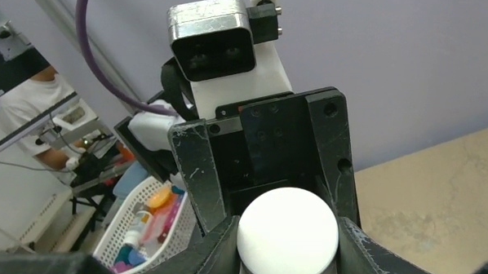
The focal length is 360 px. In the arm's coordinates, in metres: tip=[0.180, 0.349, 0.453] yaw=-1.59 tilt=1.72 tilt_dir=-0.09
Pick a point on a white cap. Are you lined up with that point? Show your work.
White cap: pixel (288, 236)
Where the gripper would land if it went straight down: (290, 213)
Offset right in the image ≈ 0.001 m
Offset up in the image ≈ -0.013 m
Image right, in the arm's axes = (cos(yaw), sin(yaw)) = (cos(-1.59), sin(-1.59)) = (-0.019, -1.000)
Image up, in the arm's axes = (-sin(yaw), cos(yaw)) = (1.000, -0.019)
Move = offset right × image right + offset up × image up = 0.001 × (-0.019, -1.000) + (-0.013) × (1.000, -0.019) = (-0.013, -0.001) m
New position = tip + move = (0.180, 0.349) + (-0.013, -0.001) = (0.167, 0.348) m
Distance to move = √((-0.013)² + (-0.001)²) = 0.013 m
Lined up (within 0.02 m)? 0.013 < 0.02, so yes
